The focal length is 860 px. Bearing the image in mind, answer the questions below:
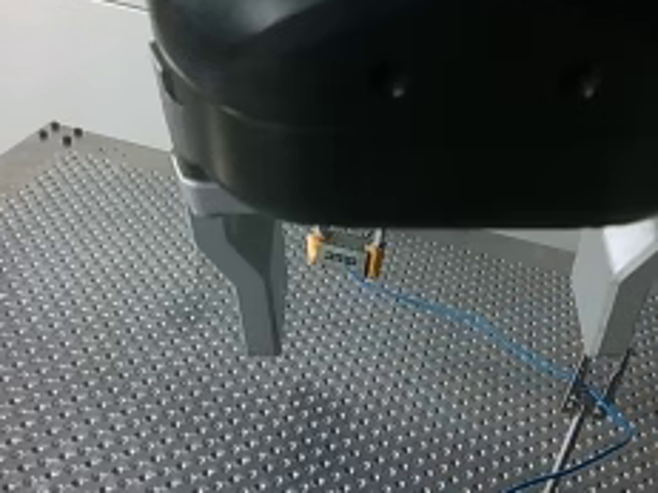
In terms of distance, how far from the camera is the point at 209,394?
709 millimetres

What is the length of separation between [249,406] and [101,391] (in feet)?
0.38

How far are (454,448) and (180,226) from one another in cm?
40.3

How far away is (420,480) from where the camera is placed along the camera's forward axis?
0.66 meters

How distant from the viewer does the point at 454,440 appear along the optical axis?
0.71 meters

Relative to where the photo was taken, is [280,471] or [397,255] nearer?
[280,471]

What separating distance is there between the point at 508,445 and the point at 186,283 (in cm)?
34.5

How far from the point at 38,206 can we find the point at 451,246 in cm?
45.3

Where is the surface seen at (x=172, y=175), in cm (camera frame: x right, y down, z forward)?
(-18.6, -8.4, 104.5)

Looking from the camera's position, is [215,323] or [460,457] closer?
[460,457]

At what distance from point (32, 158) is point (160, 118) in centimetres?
57.5

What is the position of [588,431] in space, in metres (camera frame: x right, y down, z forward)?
(0.227, 0.162, 0.743)

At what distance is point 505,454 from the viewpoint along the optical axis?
2.295ft

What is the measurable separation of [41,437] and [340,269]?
37.3cm

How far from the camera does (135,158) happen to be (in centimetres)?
107.0

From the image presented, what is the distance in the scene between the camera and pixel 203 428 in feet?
2.21

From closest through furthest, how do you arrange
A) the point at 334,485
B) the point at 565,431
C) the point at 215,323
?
the point at 334,485, the point at 565,431, the point at 215,323

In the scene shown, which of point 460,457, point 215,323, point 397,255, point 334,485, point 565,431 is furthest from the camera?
point 397,255

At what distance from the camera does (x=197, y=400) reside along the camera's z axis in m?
0.70

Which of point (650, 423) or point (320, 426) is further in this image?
point (650, 423)

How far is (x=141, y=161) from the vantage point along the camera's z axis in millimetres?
1063

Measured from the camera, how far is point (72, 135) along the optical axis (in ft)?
3.60

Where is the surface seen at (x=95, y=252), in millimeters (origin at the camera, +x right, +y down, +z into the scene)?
(-231, 6, 872)
